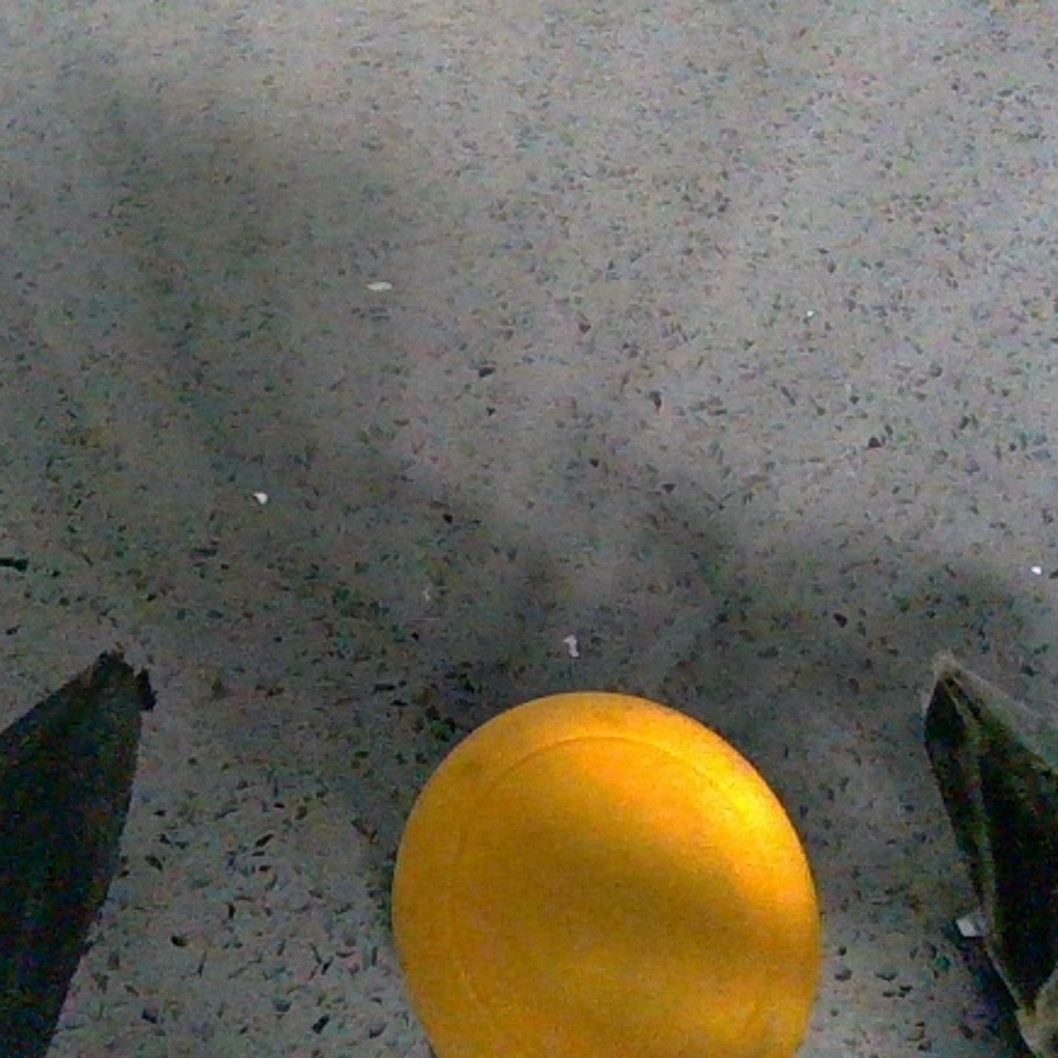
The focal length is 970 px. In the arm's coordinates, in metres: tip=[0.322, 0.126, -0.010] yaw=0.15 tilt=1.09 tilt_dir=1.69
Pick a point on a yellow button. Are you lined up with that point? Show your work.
Yellow button: at (609, 876)
Where the gripper would land, going straight down: (522, 692)
Error right in the picture ≈ 0.005 m
Error up in the picture ≈ -0.020 m
Picture right, in the arm's axes = (cos(yaw), sin(yaw)) = (cos(0.15), sin(0.15)) = (0.989, 0.149)
Picture up, in the arm's axes = (-sin(yaw), cos(yaw)) = (-0.149, 0.989)
Move = error right * picture right + error up * picture up = 0.005 * (0.989, 0.149) + (-0.020) * (-0.149, 0.989) = (0.008, -0.019) m
Target = tip + move = (0.322, 0.126) + (0.008, -0.019) = (0.330, 0.107) m
Distance to move = sqrt(0.008^2 + (-0.019)^2) = 0.021 m
Lined up (within 0.02 m)? 0.021 >= 0.02, so no
